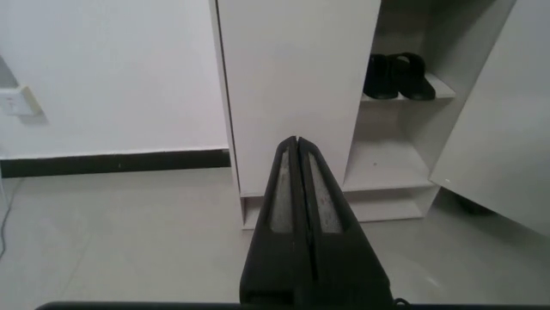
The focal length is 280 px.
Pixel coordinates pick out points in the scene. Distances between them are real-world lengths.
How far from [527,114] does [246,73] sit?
51.2cm

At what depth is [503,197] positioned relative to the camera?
1.989ft

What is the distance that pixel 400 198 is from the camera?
0.831 m

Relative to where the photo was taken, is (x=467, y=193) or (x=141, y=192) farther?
(x=141, y=192)

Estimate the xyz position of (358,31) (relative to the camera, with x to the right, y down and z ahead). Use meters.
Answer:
(0.136, -0.203, 0.454)

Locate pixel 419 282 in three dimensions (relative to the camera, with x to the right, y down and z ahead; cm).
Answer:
(35.0, 29.7, 67.5)

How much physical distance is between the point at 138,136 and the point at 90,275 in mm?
397

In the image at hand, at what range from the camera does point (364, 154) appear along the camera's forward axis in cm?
79.1

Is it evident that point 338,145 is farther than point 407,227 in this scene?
No

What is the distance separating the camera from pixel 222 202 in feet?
2.761

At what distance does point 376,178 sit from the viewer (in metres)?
0.731

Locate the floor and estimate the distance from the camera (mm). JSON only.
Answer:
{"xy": [130, 232], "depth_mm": 769}

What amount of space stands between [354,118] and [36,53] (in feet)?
2.548

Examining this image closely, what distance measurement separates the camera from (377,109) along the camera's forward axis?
86.9 centimetres

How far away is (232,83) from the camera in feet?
1.586

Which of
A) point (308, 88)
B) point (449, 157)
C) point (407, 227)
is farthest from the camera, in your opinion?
point (407, 227)

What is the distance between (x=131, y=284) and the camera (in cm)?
66.9

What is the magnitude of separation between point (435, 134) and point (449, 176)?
10.9 cm
